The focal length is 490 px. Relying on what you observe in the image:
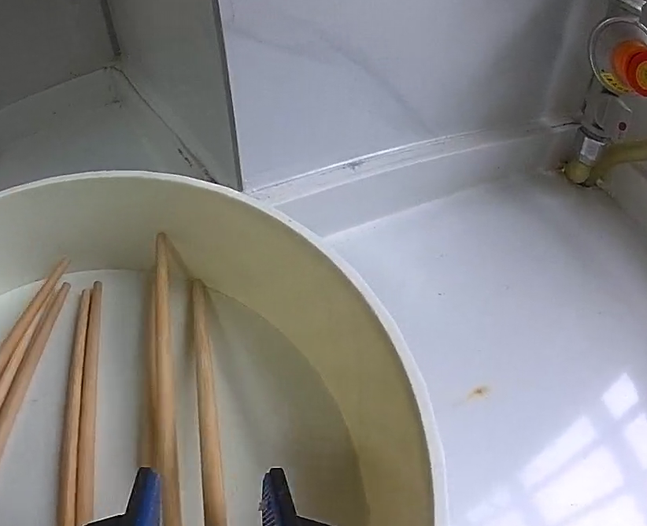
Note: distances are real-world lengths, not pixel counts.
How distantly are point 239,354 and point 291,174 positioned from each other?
0.110 m

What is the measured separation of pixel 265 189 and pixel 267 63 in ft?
0.239

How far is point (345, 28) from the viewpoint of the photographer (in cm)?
22.4

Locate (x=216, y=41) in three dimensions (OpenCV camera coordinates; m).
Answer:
(-0.041, -0.101, 0.199)

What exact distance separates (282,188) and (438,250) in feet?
0.339

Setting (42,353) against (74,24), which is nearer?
(42,353)

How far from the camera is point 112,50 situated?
1.325 ft

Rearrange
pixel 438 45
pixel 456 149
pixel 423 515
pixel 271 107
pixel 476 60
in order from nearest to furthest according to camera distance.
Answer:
pixel 423 515 → pixel 271 107 → pixel 438 45 → pixel 476 60 → pixel 456 149

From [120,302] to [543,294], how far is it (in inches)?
9.64

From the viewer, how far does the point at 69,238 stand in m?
0.221

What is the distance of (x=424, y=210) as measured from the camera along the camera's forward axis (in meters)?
0.322

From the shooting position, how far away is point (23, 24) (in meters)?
0.336

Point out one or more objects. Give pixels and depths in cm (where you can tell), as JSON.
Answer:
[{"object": "gas valve", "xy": [641, 67]}, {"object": "chopstick", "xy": [208, 390], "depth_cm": 18.8}, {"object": "large cream basin", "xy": [373, 350], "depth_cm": 15.9}]

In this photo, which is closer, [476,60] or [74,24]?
[476,60]

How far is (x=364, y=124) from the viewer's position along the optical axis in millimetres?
271

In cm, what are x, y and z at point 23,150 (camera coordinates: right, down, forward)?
(-26.4, -11.9, 37.7)

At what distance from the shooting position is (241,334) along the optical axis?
0.215 m

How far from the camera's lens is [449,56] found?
26.8 cm
